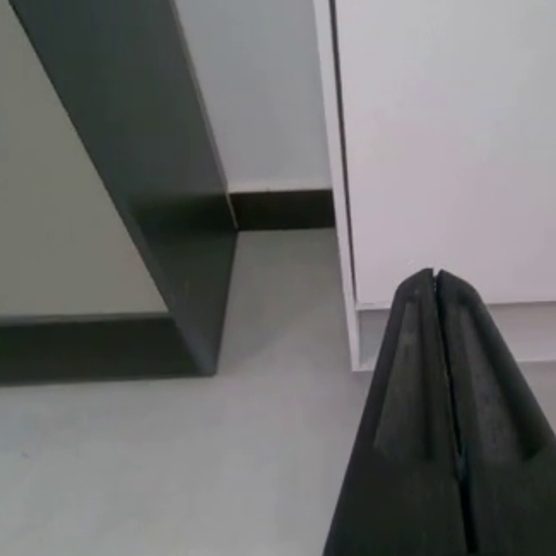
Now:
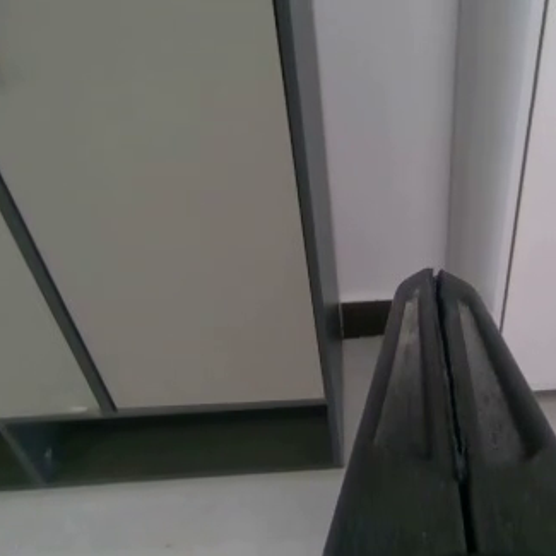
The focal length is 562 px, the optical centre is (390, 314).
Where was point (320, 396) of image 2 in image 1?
[162, 309]
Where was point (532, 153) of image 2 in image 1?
[345, 29]
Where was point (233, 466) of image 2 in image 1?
[95, 374]
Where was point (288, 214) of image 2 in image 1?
[50, 105]
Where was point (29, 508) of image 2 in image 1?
out of view
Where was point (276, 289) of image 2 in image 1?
[70, 195]
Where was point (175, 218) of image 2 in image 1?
out of view
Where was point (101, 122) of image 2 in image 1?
out of view
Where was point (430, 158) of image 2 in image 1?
[305, 24]
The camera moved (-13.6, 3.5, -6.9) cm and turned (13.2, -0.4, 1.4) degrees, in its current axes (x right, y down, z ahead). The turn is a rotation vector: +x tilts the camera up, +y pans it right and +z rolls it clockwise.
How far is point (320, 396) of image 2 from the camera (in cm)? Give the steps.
Same point in image 1: (162, 309)
Lens distortion: small
Without the rotation = (162, 309) rotated by (-13.2, 0.4, -1.4) degrees = (162, 446)
Parallax in x = 162 − 320 = -158 px
Pixels from centre = 162 − 390 = -228 px
Depth = (focal length × move right − pixels from centre × move ahead) / parallax = (562 × (-13.6) − (-228) × (-6.9)) / (-158) = (-7643.2 − 1573.2) / (-158) = -9216.4 / (-158) = 58.3 cm
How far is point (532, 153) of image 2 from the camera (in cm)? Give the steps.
Same point in image 1: (345, 29)
Lens distortion: small
Without the rotation = (345, 29) rotated by (-13.2, 0.4, -1.4) degrees = (348, 178)
Parallax in x = 348 − 532 = -184 px
Pixels from centre = 348 − 390 = -42 px
Depth = (focal length × move right − pixels from centre × move ahead) / parallax = (562 × (-13.6) − (-42) × (-6.9)) / (-184) = (-7643.2 − 289.8) / (-184) = -7933 / (-184) = 43.1 cm
